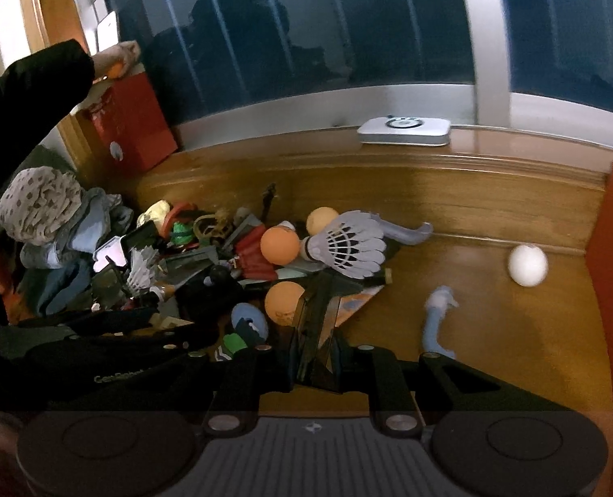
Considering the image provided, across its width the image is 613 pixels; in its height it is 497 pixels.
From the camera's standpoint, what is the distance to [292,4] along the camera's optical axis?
1.068ft

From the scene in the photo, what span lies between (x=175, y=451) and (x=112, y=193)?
65.6cm

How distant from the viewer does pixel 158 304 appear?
294 mm

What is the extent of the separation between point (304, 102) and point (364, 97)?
96 millimetres

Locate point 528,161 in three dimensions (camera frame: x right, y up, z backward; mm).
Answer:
(216, 89, -229)

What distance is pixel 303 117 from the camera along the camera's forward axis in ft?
1.461

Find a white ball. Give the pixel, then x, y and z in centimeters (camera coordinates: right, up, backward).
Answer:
[528,265], at (19.7, -1.2, -21.6)

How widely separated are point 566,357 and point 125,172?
75.8 centimetres

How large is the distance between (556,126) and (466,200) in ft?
0.588

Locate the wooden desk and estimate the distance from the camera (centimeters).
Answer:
(473, 304), 23.9 centimeters

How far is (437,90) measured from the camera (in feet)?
1.087

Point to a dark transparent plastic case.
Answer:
[316, 337]

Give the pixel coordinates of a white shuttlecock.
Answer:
(351, 246)

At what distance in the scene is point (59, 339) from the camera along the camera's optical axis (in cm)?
12.8

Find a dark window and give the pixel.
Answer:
[311,41]

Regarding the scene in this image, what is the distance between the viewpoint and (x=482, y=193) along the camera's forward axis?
10.33 inches

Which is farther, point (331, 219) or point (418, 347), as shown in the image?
point (331, 219)

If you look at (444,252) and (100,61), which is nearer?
(444,252)

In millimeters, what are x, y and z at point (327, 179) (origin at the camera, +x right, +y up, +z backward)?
(23, 78, -334)

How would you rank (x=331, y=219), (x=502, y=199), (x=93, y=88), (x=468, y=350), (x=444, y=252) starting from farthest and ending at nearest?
(x=93, y=88), (x=331, y=219), (x=444, y=252), (x=502, y=199), (x=468, y=350)

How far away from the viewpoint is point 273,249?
0.302 metres

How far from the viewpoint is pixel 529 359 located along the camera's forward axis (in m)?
0.181
